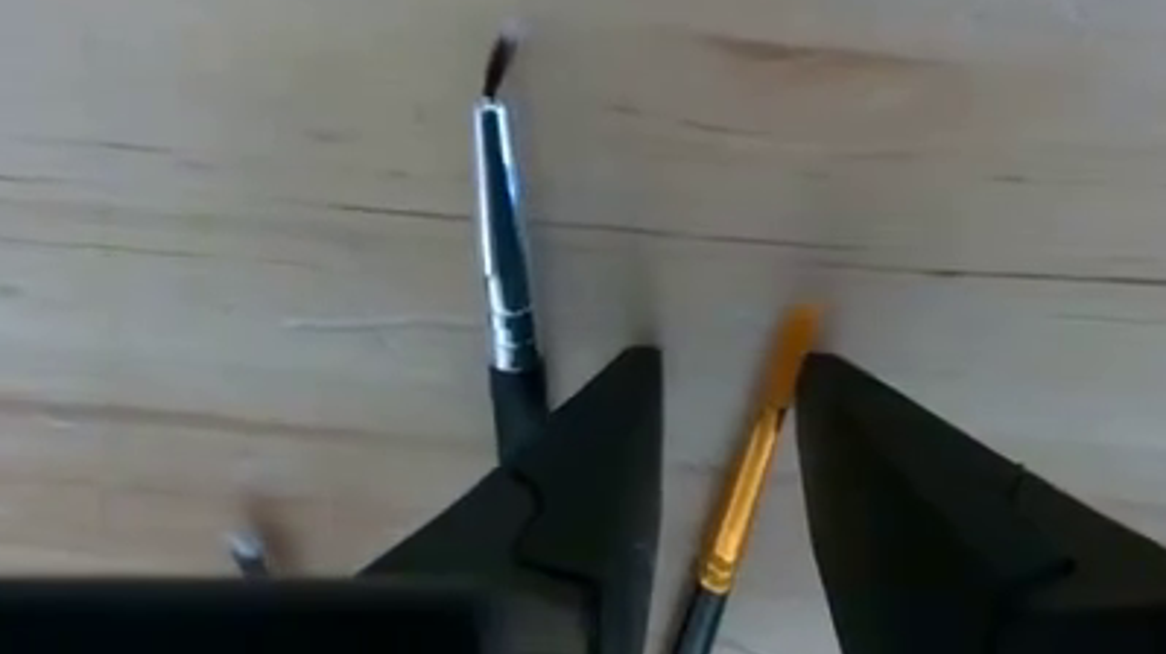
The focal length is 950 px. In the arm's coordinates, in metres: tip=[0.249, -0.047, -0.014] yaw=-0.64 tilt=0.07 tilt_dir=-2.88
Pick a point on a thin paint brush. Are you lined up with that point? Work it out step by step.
Thin paint brush: at (737, 486)
Where the gripper would land: (734, 381)
Error right in the picture ≈ 0.001 m
Error up in the picture ≈ -0.014 m
Picture right, in the arm's axes = (cos(yaw), sin(yaw)) = (cos(-0.64), sin(-0.64)) = (0.802, -0.597)
Picture up, in the arm's axes = (-sin(yaw), cos(yaw)) = (0.597, 0.802)
Move = error right × picture right + error up × picture up = 0.001 × (0.802, -0.597) + (-0.014) × (0.597, 0.802) = (-0.008, -0.012) m
Target = tip + move = (0.249, -0.047) + (-0.008, -0.012) = (0.241, -0.059) m
Distance to move = √((-0.008)² + (-0.012)²) = 0.014 m
Lined up (within 0.02 m)? 0.014 < 0.02, so yes
